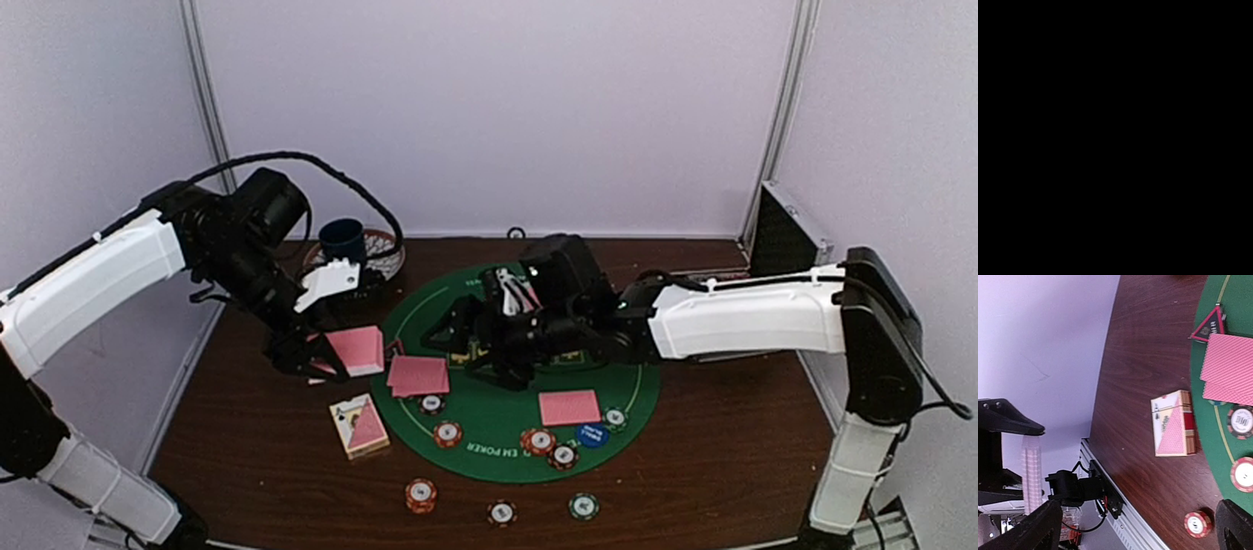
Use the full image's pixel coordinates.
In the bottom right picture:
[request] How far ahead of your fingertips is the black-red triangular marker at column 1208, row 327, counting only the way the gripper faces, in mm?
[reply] Still 191 mm.
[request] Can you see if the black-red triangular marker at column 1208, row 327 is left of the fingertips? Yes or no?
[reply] No
